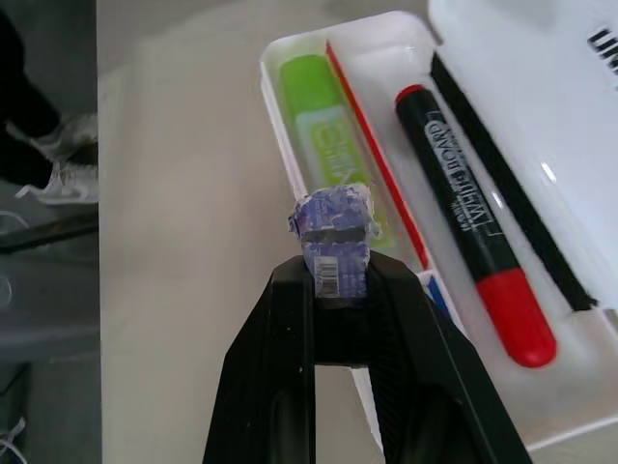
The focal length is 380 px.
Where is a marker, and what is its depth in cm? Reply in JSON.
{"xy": [522, 328], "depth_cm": 13.5}
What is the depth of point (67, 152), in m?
1.020
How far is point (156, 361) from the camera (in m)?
0.157
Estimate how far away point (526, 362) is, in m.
0.132
